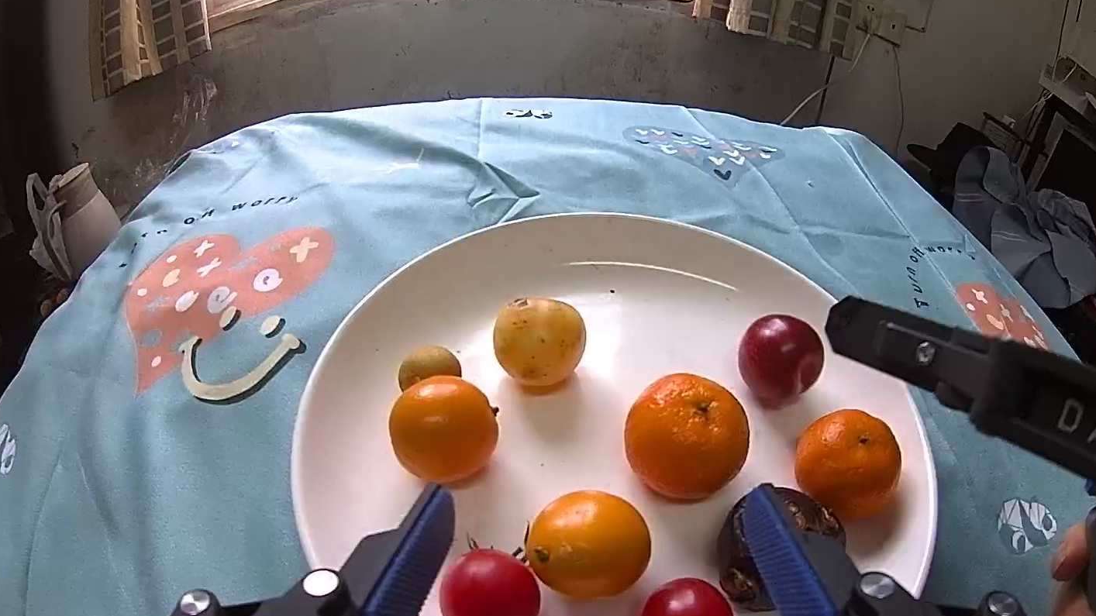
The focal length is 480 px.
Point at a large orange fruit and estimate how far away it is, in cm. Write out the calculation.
Location: (685, 428)
Endpoints: (642, 480), (730, 392)
Size in the image = √((730 − 642)² + (480 − 392)²) = 124 px
Physical size ≈ 4.3 cm
Distance = focal length × physical size / size in the image = 480 × 4.3 / 124 = 16.6 cm
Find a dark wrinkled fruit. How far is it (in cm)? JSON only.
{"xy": [742, 583], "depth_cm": 13.6}
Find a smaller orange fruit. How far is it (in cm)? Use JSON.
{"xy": [444, 428], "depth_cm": 15.3}
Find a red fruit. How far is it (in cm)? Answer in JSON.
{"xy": [780, 349], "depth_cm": 19.1}
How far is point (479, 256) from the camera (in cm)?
23.4
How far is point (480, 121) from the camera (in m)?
0.428
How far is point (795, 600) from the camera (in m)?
0.080
